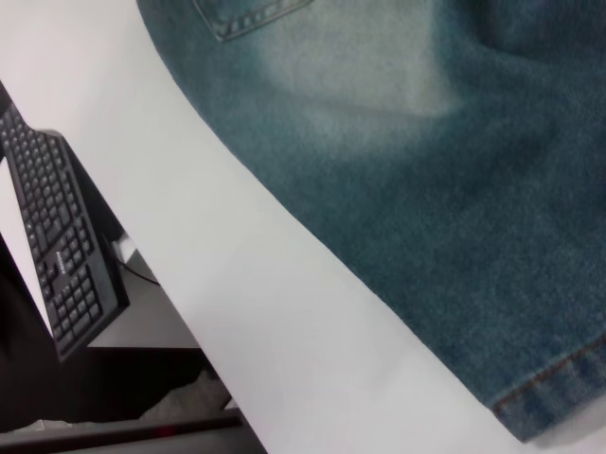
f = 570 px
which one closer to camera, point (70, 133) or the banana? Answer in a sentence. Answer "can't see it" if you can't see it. can't see it
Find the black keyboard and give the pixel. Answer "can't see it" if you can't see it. (58, 255)
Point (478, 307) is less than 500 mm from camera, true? yes
